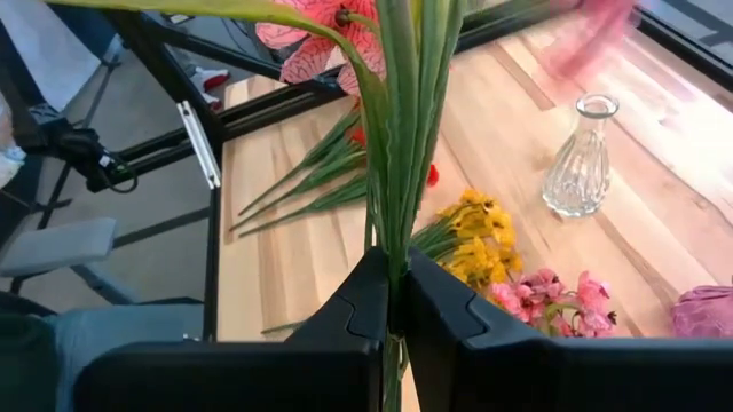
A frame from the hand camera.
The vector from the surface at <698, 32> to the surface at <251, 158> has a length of 70.2 cm.
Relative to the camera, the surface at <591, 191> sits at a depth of 39.9 cm.
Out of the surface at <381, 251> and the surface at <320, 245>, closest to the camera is the surface at <381, 251>.
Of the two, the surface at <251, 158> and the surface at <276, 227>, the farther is the surface at <251, 158>.
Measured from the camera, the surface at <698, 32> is 51.8 cm away.
